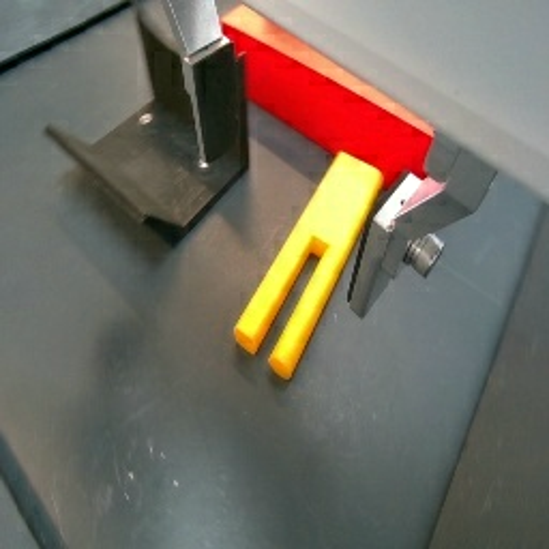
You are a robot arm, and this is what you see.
Q: Would you say point column 95, row 153 is behind point column 423, row 134, depth-wise, from the camera's view?
A: yep
Q: Find the real distance, not the image one, between point column 95, row 153 and point column 297, row 369. I need it in meters. Tell me briefly.
A: Estimated: 0.210 m.
Q: What is the distance between the camera and point column 307, row 513? I need it in meters. Answer in a sentence.
A: The depth is 0.168 m.
Q: between point column 389, row 404 and point column 442, row 157 which is further from camera
Answer in a sentence.
A: Point column 389, row 404 is farther.
Q: distance from camera to point column 363, row 24? I need it in meters. Tell me briefly.
A: Roughly 0.070 m.
Q: Report the depth value at point column 297, row 369. I need it in meters. Answer in a sentence.
A: Point column 297, row 369 sits about 0.204 m away.
